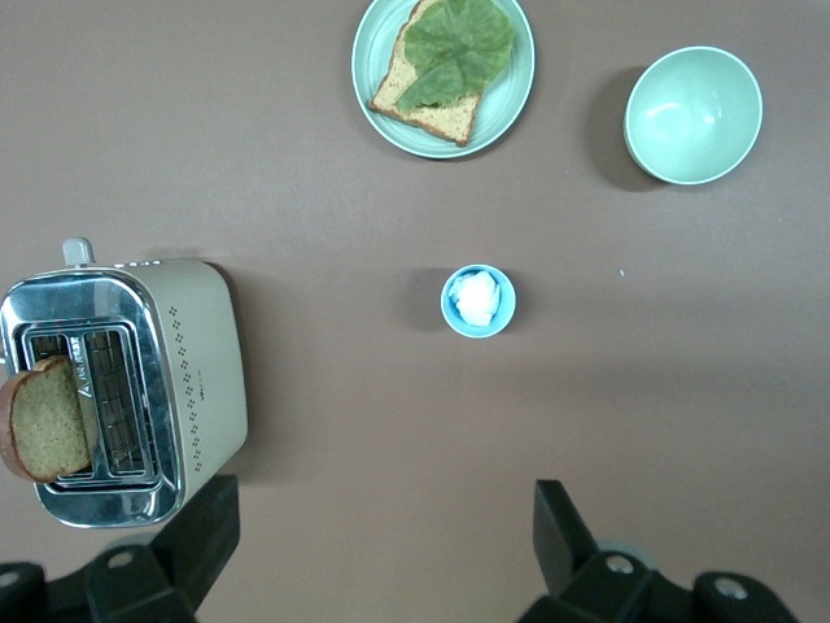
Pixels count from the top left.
From the tips of the fingers, how far forward along the approach axis is the grey-blue cup near (x=479, y=303) in inches? Just the number. 16.4
Give the vertical distance between the gripper's pointing direction and the grey-blue cup near (x=479, y=303) in the hand-mounted camera view. In inches, please. up by 1.7
By how much, and which way, is the grey-blue cup near (x=479, y=303) off to the side of the gripper in inches? right by 3.1
